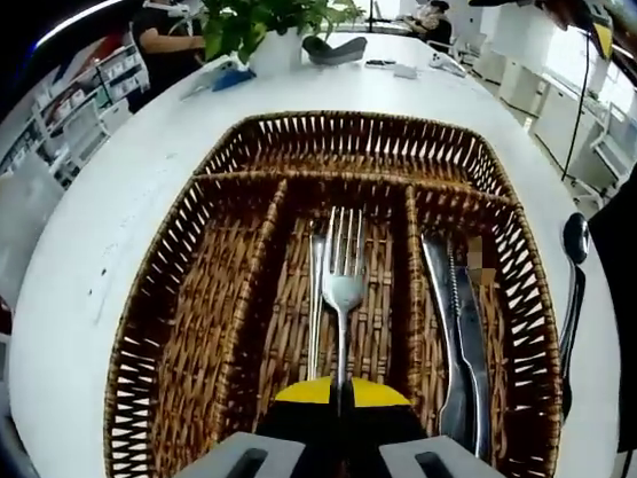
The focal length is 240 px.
**How far is the slim polished steel fork at (343, 279) from me, looking through this camera? Use a full sentence.**
The camera is separated from the slim polished steel fork at (343, 279) by 0.146 m.

**distance the slim polished steel fork at (343, 279) and the brown woven wicker tray at (170, 250)
Use a full sentence.**
From the slim polished steel fork at (343, 279) to the brown woven wicker tray at (170, 250) it is 0.128 m.

**The spot at (244, 342) is how far from the spot at (402, 407)? Use a full sentence.**
The distance from the spot at (402, 407) to the spot at (244, 342) is 0.083 m.

**Tell me if the spot at (195, 112) is beyond 0.2 m from the camera.**
yes

**In this picture, how far from the camera is the brown woven wicker tray at (170, 250)? Use a full sentence.**
As far as I can tell, the brown woven wicker tray at (170, 250) is 0.157 m from the camera.

**is the spot at (164, 312) closer than 0.082 m to the camera**
no

**For this image, determine the depth of the spot at (244, 342). Use a full sentence.**
The scene depth at the spot at (244, 342) is 0.114 m.

